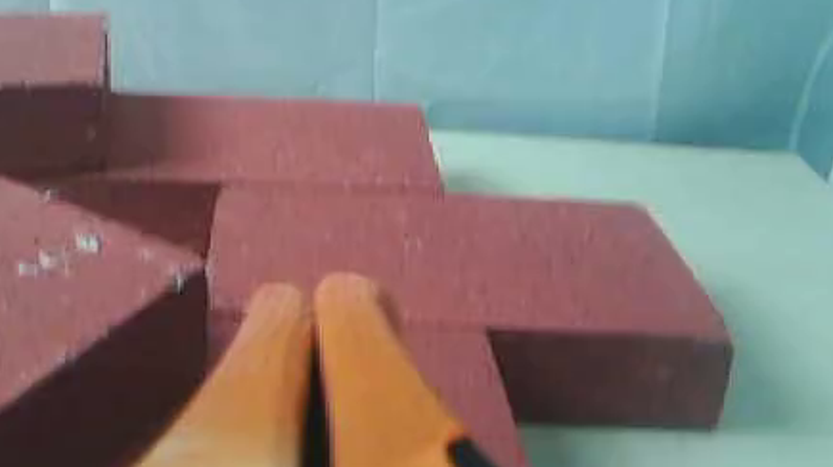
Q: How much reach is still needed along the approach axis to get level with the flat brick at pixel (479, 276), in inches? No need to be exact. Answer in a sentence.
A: The axial distance from the jaws to the flat brick at pixel (479, 276) is 11 in.
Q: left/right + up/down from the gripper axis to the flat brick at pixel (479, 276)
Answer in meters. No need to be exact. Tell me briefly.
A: Go 0.07 m to the right and 0.15 m down.
